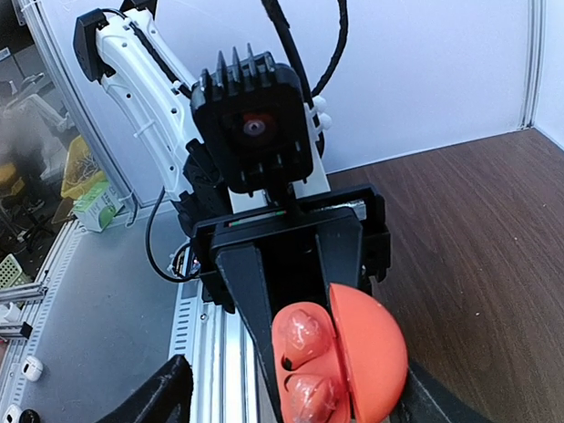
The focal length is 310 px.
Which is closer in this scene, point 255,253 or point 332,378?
point 332,378

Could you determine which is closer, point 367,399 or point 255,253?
point 367,399

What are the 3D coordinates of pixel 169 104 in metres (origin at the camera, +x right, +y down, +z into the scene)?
(-0.103, -0.098, 0.259)

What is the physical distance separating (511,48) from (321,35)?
460 millimetres

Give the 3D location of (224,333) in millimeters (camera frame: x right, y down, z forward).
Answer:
(-79, 167, 398)

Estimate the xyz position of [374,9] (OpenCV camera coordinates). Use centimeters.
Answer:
(16.9, -36.8, 46.3)

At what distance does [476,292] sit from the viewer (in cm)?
34.3

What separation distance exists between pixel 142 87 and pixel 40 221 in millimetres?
3125

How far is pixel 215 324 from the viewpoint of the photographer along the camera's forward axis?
0.411m

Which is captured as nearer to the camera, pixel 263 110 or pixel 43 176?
pixel 263 110

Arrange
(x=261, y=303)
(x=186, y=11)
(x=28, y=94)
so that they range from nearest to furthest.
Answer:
(x=261, y=303) < (x=186, y=11) < (x=28, y=94)

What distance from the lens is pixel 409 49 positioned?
0.514 m

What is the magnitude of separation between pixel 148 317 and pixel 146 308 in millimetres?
20

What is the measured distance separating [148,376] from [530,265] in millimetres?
566

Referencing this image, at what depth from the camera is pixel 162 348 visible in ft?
1.304

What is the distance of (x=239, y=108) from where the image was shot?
89 mm

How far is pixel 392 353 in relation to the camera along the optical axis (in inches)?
2.89

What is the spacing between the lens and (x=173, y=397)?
76 mm

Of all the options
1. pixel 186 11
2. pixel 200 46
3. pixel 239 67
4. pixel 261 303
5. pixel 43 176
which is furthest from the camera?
pixel 43 176

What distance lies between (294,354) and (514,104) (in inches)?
32.78

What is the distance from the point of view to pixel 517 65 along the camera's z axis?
52.7 centimetres

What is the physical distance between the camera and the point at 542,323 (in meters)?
0.276

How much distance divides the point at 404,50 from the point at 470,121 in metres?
0.258
